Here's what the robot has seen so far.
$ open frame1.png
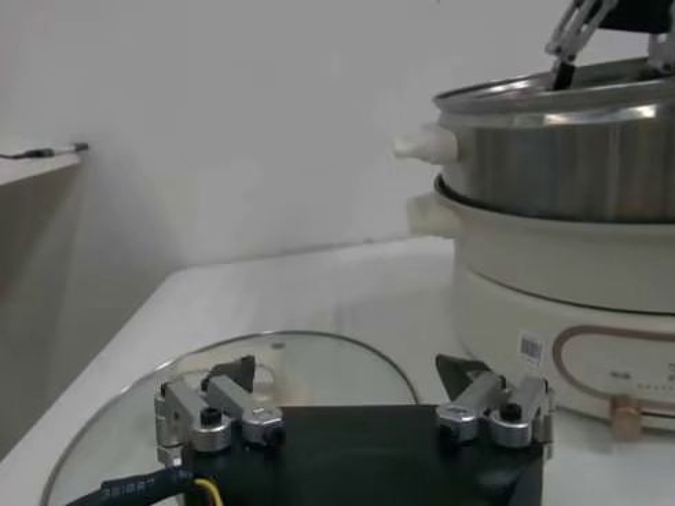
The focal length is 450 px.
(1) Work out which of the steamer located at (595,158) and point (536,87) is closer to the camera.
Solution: steamer located at (595,158)
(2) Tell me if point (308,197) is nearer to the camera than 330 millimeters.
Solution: No
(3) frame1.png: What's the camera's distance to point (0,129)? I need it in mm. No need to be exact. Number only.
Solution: 671
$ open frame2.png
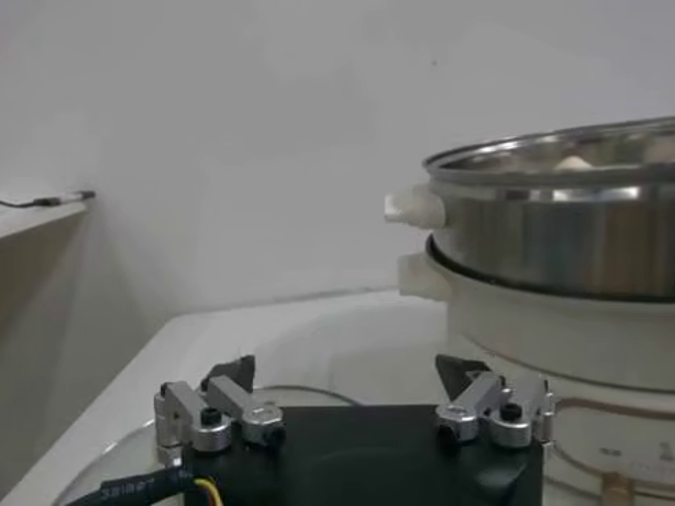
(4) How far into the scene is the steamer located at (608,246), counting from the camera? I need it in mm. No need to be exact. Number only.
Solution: 244
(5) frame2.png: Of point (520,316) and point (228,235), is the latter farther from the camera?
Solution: Yes
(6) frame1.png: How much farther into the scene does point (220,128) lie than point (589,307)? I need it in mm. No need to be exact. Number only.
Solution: 378
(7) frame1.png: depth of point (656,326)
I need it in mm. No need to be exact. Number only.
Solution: 268
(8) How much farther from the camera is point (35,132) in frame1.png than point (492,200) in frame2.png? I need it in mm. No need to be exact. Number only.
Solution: 387
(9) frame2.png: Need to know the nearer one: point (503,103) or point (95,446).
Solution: point (95,446)
